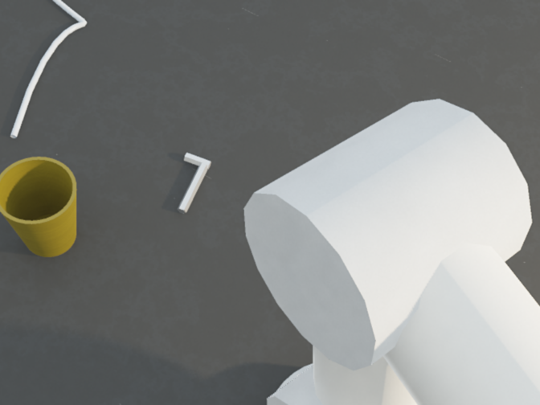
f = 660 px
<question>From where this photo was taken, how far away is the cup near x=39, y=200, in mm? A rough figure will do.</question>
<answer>624</answer>
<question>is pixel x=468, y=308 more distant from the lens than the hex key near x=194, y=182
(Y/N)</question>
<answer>N</answer>
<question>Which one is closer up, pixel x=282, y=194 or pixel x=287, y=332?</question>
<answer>pixel x=282, y=194</answer>
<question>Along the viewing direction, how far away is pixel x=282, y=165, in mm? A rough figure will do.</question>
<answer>712</answer>
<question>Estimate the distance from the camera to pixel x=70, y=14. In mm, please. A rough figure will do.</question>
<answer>780</answer>
